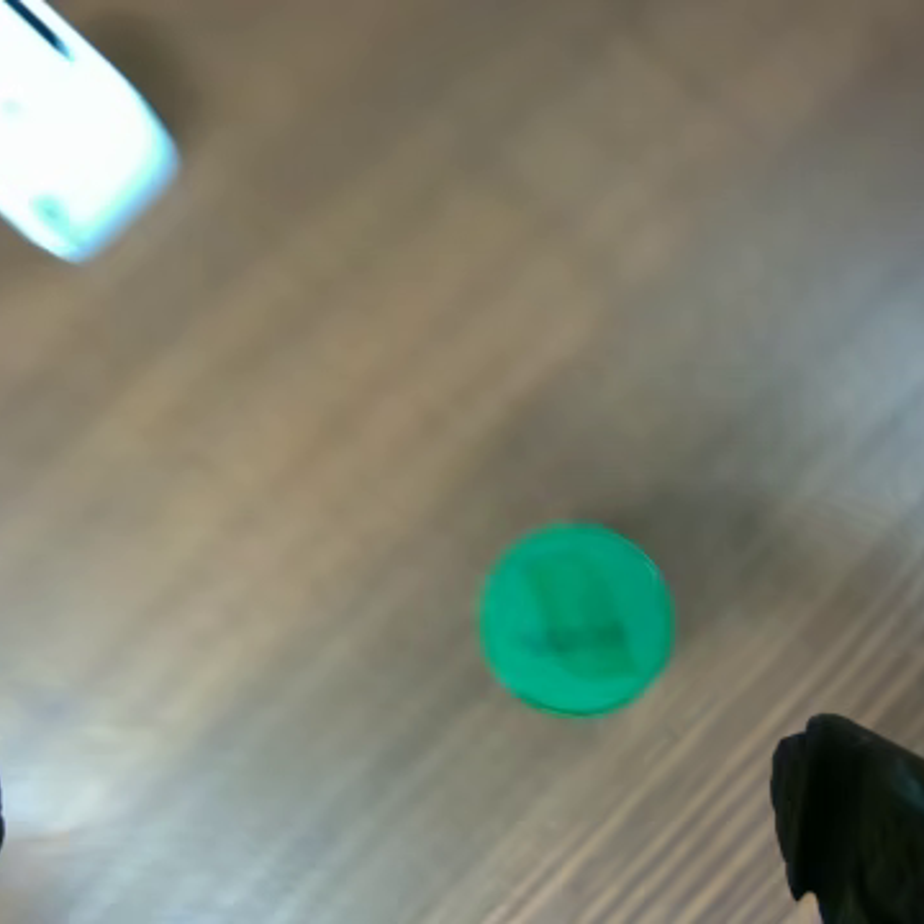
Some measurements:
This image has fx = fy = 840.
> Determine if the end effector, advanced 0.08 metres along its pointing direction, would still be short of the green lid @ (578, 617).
Yes
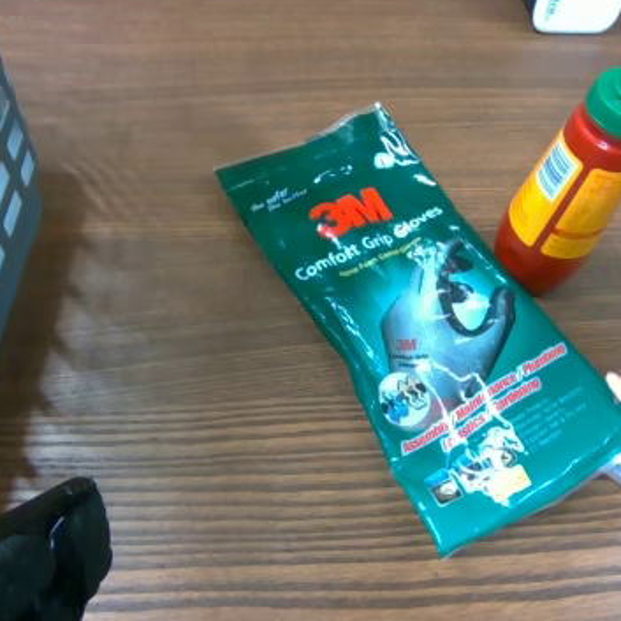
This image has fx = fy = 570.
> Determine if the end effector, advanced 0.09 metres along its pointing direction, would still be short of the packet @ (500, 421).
Yes
